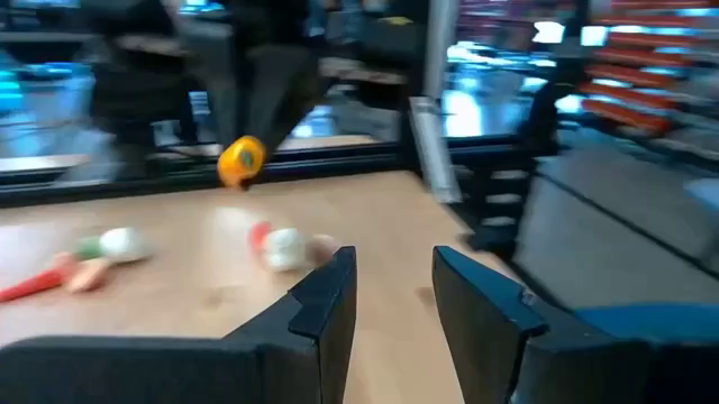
Question: Which lies at a shorter distance from the camera: pixel x=101, y=216 or pixel x=646, y=184?
Answer: pixel x=101, y=216

Question: Which lies at a shorter distance from the camera: pixel x=516, y=376 or pixel x=349, y=167?
Answer: pixel x=516, y=376

Question: Which lies at a shorter distance from the camera: pixel x=230, y=306 or pixel x=320, y=235?
Answer: pixel x=230, y=306

